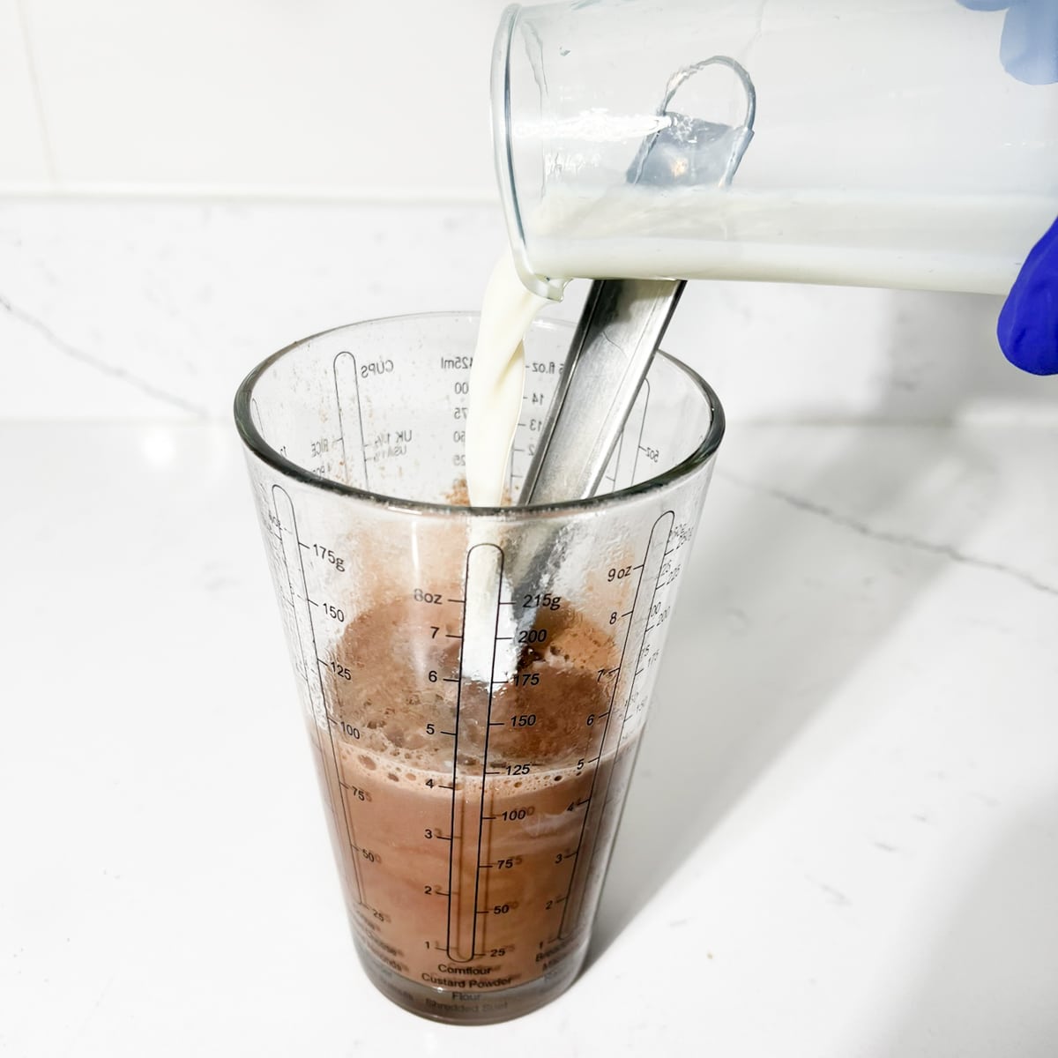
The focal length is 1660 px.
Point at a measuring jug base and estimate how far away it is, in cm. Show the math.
Location: (469, 999)
Edge pixels: (384, 994), (572, 982)
Apparent span = √((572 - 384)² + (994 - 982)²) = 188 px
Actual span ≈ 4.7 cm
Distance from the camera = focal length × actual span / apparent span = 1660 × 4.7 / 188 = 41.5 cm
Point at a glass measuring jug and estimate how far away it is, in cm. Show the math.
Location: (467, 646)
Edge pixels: (441, 318), (494, 1017)
Apparent span = √((494 - 441)² + (1017 - 318)²) = 701 px
Actual span ≈ 15.7 cm
Distance from the camera = focal length × actual span / apparent span = 1660 × 15.7 / 701 = 37.2 cm
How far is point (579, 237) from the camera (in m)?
0.356
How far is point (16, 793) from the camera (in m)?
0.471
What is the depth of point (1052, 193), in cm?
33.9
